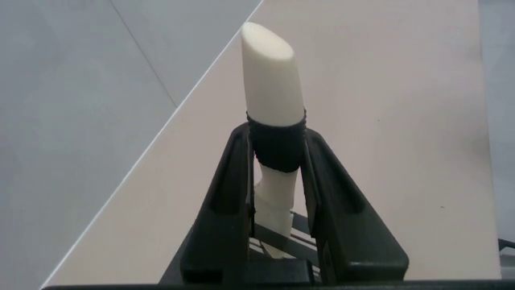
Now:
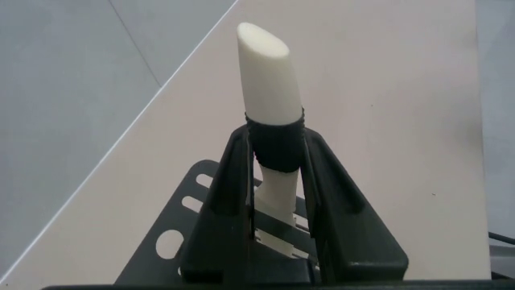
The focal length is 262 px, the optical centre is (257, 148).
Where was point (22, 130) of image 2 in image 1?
[56, 154]
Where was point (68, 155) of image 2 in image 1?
[94, 174]
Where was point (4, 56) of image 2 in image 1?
[42, 89]
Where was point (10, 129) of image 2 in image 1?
[46, 153]
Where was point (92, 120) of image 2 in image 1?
[116, 141]
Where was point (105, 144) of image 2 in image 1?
[126, 163]
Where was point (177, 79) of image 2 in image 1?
[192, 99]
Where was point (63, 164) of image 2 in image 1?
[89, 183]
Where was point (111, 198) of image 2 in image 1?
[133, 214]
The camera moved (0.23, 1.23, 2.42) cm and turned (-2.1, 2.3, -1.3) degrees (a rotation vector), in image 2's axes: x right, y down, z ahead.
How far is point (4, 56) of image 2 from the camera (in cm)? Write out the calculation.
Same point in image 1: (42, 89)
Lens distortion: small
Without the rotation = (42, 89) rotated by (2.1, -2.3, 1.3) degrees = (23, 71)
Parallax in x = 23 − 4 = 19 px
Pixels from centre = 23 − 257 = -234 px
Depth = (focal length × move right − pixels from centre × move ahead) / parallax = (262 × 0.23 − (-234) × 2.42) / 19 = (60.26 − (-566.28)) / 19 = 626.54 / 19 = 33.0 cm
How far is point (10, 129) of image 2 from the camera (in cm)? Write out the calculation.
Same point in image 1: (46, 153)
Lens distortion: small
Without the rotation = (46, 153) rotated by (2.1, -2.3, 1.3) degrees = (28, 138)
Parallax in x = 28 − 10 = 18 px
Pixels from centre = 28 − 257 = -229 px
Depth = (focal length × move right − pixels from centre × move ahead) / parallax = (262 × 0.23 − (-229) × 2.42) / 18 = (60.26 − (-554.18)) / 18 = 614.44 / 18 = 34.1 cm
